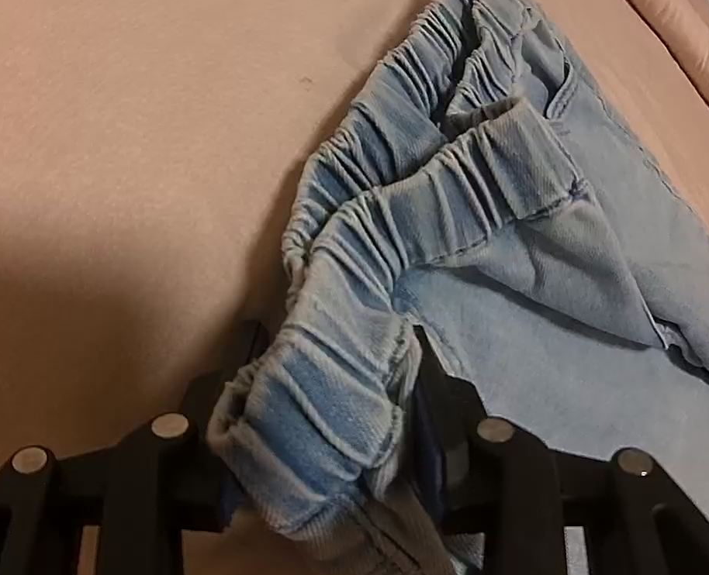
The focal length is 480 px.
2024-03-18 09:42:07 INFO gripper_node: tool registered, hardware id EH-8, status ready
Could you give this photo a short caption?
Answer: Gripper holding light blue denim by its elastic waistband
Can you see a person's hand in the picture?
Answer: No, there's no hand in view
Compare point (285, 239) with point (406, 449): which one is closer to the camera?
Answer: point (406, 449)
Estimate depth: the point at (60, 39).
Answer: approx. 103 mm
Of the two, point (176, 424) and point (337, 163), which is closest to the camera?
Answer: point (176, 424)
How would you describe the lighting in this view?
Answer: Dim and warm, with soft shadows
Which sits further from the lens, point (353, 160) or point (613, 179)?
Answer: point (613, 179)
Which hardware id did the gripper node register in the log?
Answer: The gripper node registered hardware id EH-8.
